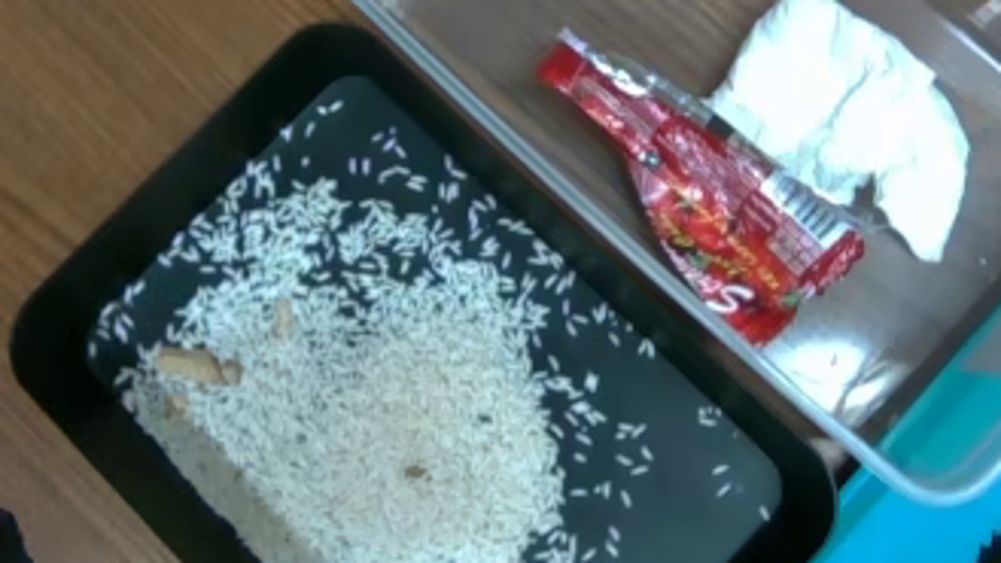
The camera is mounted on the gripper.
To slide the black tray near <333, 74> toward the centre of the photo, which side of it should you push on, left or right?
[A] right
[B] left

B

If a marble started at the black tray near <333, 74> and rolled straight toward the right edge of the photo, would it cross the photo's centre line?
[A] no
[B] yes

B

